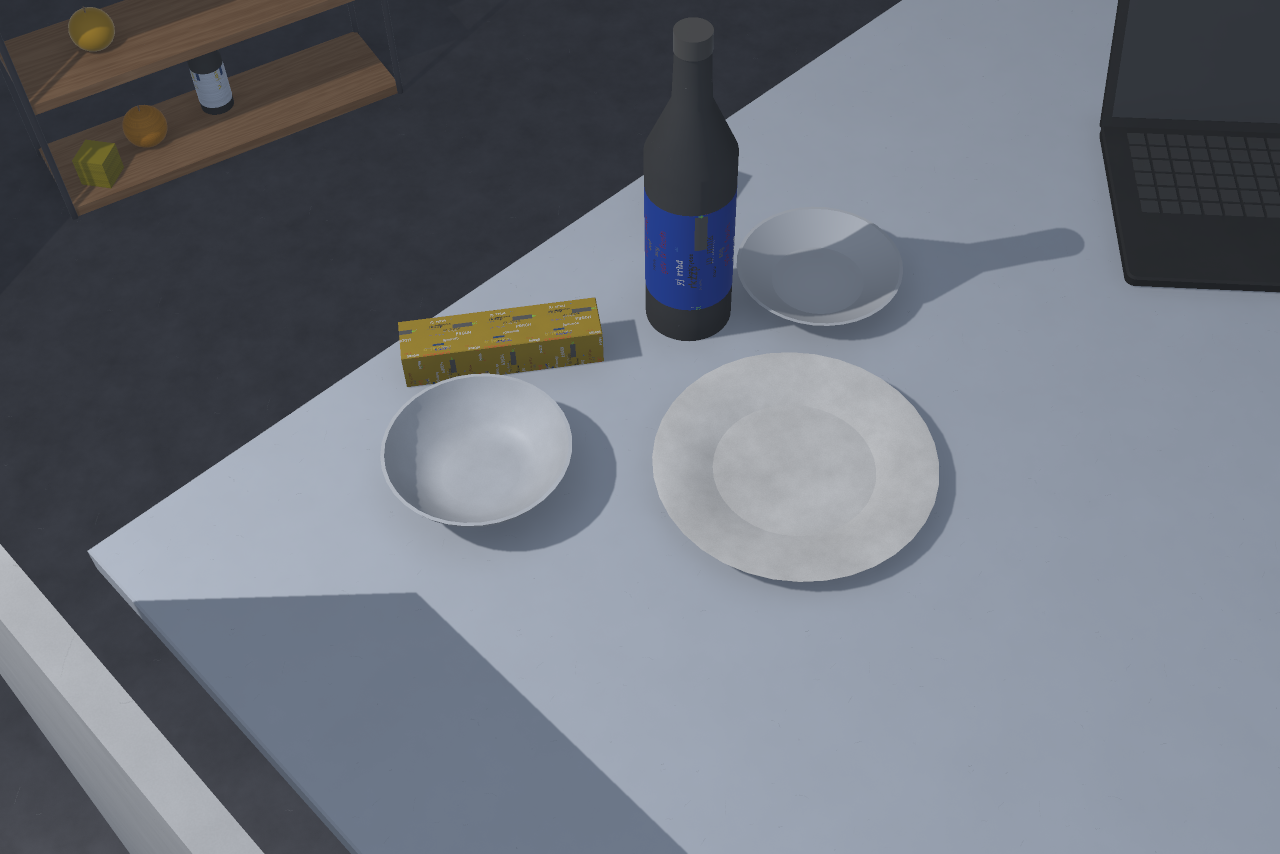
Camera distance of the bottle at x=690, y=197? No need to be exact. Say it as you would aloud.
Answer: One hundred seventeen centimetres.
Camera distance of point x=1249, y=4? No need to be exact. Say it as you would aloud.
Answer: One hundred thirty-nine centimetres.
Camera distance of the bowl at x=476, y=450? No need to be exact. Say it as you would aloud.
Answer: One hundred twenty-two centimetres.
Camera distance of point x=756, y=525? No need to be exact. Say it as you would aloud.
Answer: One hundred seventeen centimetres.
Camera distance of the box at x=501, y=341? No need to be exact. Say it as you would aloud.
Answer: One hundred twenty-five centimetres.
Camera distance of the plate at x=819, y=266? No need to be exact. Say it as you would aloud.
Answer: One hundred thirty-five centimetres.
